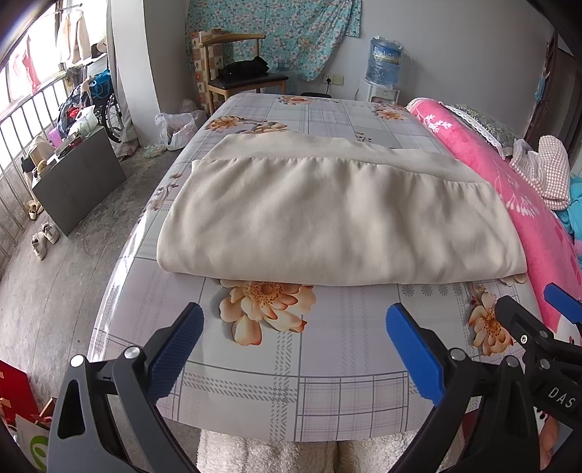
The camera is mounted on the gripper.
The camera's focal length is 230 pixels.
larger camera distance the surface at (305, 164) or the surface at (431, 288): surface at (305, 164)
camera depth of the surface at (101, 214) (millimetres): 939
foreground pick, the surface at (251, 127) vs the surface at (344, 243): surface at (344, 243)
